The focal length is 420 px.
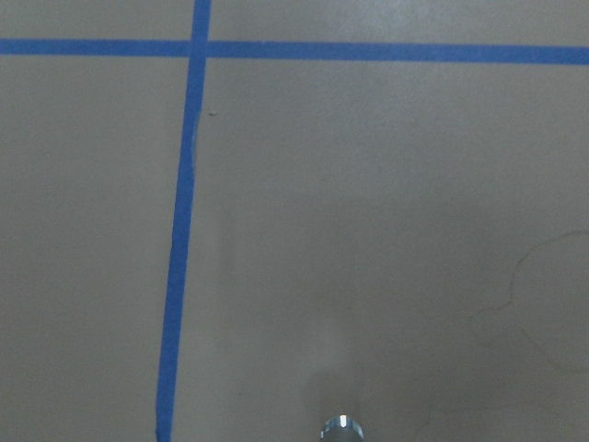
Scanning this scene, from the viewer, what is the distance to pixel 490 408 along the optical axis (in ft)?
0.665

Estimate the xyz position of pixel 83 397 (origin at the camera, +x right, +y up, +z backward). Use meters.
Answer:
(-0.108, -0.091, -0.216)

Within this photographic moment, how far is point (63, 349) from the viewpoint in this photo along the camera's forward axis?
0.218m

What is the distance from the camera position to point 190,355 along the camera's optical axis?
0.213m

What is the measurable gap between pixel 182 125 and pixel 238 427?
156mm

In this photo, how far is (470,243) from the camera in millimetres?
209

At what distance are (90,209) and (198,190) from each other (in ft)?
0.192

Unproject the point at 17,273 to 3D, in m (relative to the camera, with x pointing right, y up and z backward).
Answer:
(-0.146, -0.029, -0.223)

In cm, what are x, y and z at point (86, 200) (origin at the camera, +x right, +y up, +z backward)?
(-11.0, 1.0, -22.4)

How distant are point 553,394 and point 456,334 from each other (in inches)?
2.08

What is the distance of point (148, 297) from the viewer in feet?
0.712

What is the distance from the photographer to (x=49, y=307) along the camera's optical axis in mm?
221

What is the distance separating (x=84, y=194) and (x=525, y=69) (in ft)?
0.772

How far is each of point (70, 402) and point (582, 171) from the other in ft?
0.921

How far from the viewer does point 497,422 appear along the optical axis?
0.202 meters

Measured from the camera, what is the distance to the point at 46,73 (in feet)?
0.755

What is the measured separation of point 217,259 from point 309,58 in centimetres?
11.4

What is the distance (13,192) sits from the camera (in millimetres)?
226

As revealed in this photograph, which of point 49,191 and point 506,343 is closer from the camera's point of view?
point 506,343
